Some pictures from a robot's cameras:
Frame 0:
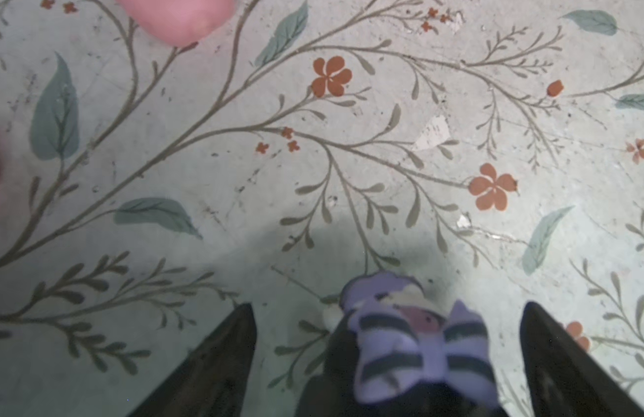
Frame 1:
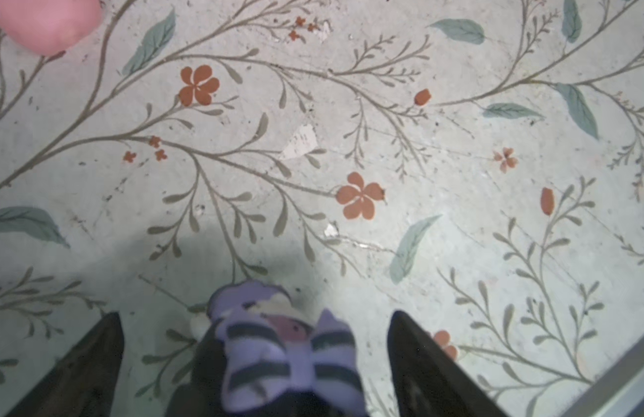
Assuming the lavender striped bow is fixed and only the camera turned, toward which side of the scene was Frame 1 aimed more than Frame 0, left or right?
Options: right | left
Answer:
right
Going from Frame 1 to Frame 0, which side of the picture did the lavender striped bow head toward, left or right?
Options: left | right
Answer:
right
